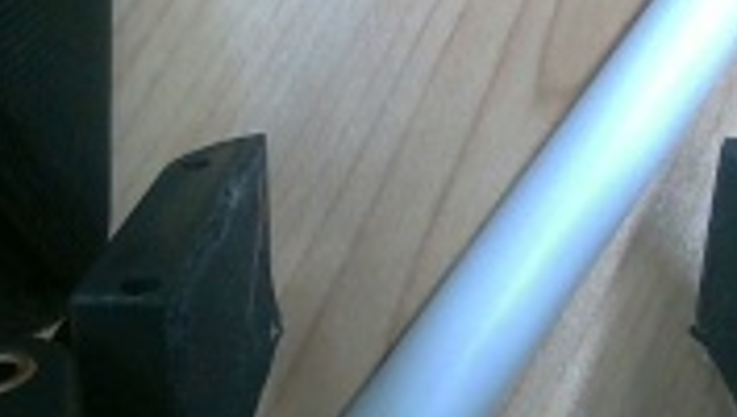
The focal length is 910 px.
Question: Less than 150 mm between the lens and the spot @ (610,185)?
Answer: yes

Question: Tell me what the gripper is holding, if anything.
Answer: Nothing; its jaws are open.

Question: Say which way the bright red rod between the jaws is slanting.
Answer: The rod is whitish-blue, not red; it slants up to the right.

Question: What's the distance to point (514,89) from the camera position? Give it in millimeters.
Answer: 118 mm

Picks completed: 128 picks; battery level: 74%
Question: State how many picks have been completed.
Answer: 128 picks

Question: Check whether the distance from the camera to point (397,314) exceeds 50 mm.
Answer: yes

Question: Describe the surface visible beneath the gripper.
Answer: A light wood-grain surface.

